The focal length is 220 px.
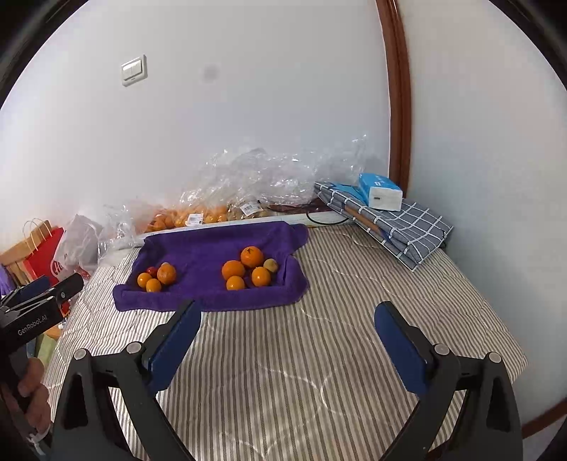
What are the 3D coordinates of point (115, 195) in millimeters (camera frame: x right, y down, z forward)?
(-601, -157, 572)

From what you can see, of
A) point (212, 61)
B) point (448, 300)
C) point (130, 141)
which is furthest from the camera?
point (130, 141)

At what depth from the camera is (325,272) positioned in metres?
0.398

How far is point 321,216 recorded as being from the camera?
1.692 ft

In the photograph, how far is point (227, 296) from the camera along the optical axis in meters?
0.324

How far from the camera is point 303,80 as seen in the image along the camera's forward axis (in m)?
0.500

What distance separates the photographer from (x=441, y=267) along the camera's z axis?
373mm

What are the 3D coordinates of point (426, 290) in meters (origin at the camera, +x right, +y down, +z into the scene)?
(0.250, 0.089, 0.330)

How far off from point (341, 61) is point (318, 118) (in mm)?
210

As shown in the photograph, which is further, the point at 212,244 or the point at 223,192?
the point at 223,192

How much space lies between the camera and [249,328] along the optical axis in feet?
1.003

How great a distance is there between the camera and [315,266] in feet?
1.362

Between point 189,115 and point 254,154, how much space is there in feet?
0.767

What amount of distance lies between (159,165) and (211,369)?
592mm

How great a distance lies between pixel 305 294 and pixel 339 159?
1.439 ft

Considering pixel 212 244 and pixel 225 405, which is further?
pixel 212 244

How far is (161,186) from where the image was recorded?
594 mm

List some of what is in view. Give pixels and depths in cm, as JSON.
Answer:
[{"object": "purple towel", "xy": [212, 244], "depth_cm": 49.1}, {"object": "checked cloth bag", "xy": [396, 223], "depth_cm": 42.8}, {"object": "small yellowish fruit", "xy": [270, 265], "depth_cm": 38.1}, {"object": "blue tissue pack", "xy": [382, 190], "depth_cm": 47.9}]
